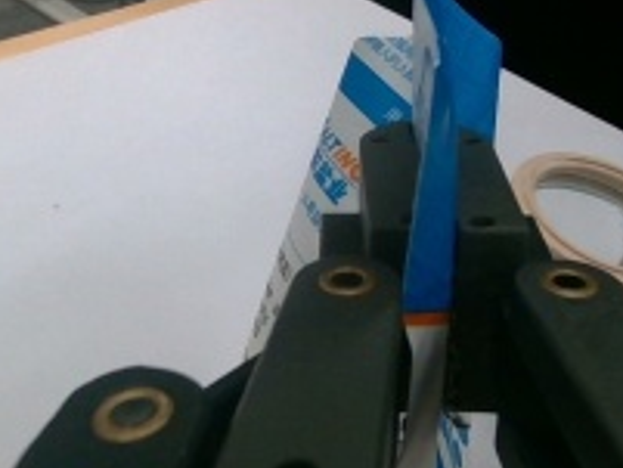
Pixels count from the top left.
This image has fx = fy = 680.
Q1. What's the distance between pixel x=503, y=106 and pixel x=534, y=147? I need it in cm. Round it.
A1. 5 centimeters.

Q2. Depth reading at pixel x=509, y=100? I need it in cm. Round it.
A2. 50 centimeters.

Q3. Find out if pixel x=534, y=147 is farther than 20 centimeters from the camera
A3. Yes.

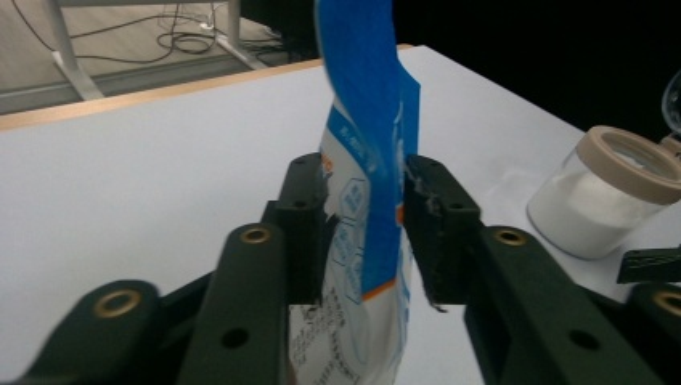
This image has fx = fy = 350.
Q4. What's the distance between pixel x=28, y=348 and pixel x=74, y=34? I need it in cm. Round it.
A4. 205 centimeters.

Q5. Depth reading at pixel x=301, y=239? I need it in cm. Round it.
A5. 8 centimeters.

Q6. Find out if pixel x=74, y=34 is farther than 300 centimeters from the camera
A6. No.

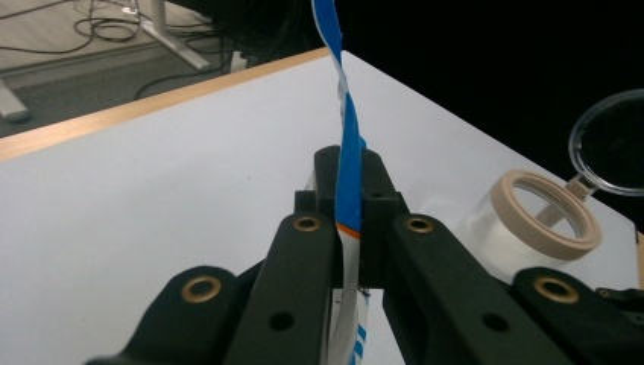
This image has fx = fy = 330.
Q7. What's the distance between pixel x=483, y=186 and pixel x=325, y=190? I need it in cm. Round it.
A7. 38 centimeters.

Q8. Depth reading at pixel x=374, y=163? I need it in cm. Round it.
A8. 11 centimeters.

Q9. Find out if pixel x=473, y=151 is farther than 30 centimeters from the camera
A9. Yes.

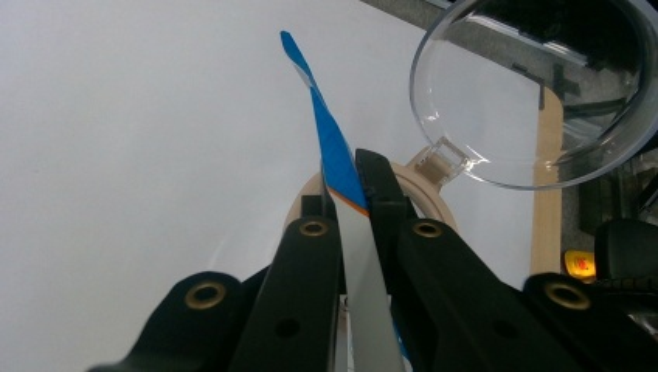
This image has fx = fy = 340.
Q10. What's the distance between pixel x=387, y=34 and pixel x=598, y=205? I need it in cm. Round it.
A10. 121 centimeters.

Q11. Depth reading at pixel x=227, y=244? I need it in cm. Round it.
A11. 22 centimeters.

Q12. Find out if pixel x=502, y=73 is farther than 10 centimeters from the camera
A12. Yes.

